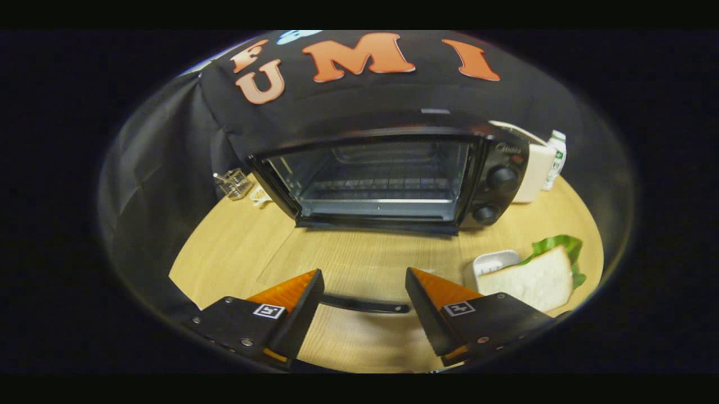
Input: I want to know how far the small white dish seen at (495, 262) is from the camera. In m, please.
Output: 0.200 metres or so.
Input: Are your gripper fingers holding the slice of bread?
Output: No, they aren't.
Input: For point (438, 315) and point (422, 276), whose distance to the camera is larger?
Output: Probably point (422, 276).
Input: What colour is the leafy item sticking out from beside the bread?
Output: Green.
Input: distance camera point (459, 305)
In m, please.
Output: It's 0.072 metres away.
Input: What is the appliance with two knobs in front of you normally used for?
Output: It is normally used for toasting, baking or heating food.
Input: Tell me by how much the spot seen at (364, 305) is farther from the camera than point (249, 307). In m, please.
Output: Roughly 0.144 metres farther from the camera.
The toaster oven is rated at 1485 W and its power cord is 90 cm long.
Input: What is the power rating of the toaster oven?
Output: The toaster oven is rated at 1485 W.
